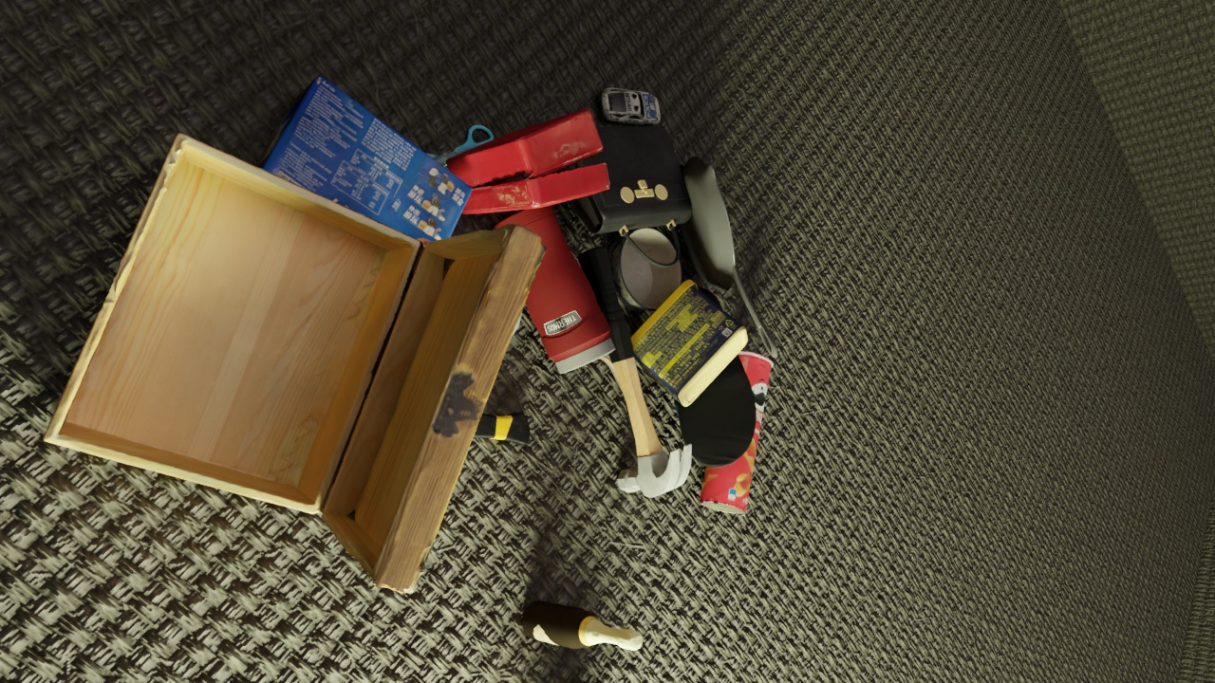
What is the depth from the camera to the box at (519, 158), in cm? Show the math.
Opposite edges: (462, 212), (607, 166)
True span parallel to the image plane ≈ 17.8 cm
Span in the image = √((607 − 462)² + (212 − 166)²) = 152 px
Focal length ≈ 870 px
Depth = focal length × true span ÷ span in the image = 870 × 17.8 ÷ 152 = 101.9 cm
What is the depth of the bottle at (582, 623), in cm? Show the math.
Opposite edges: (521, 618), (643, 640)
True span parallel to the image plane ≈ 14.1 cm
Span in the image = √((643 − 521)² + (640 − 618)²) = 124 px
Depth = focal length × true span ÷ span in the image = 870 × 14.1 ÷ 124 = 98.9 cm
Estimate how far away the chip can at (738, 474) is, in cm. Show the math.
Opposite edges: (753, 351), (720, 511)
True span parallel to the image plane ≈ 23.9 cm
Span in the image = √((753 − 720)² + (511 − 351)²) = 163 px
Depth = focal length × true span ÷ span in the image = 870 × 23.9 ÷ 163 = 127.6 cm
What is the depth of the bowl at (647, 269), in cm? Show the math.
Opposite edges: (647, 228), (647, 310)
True span parallel to the image plane ≈ 11.3 cm
Span in the image = 310 − 228 = 82 px
Depth = focal length × true span ÷ span in the image = 870 × 11.3 ÷ 82 = 119.9 cm
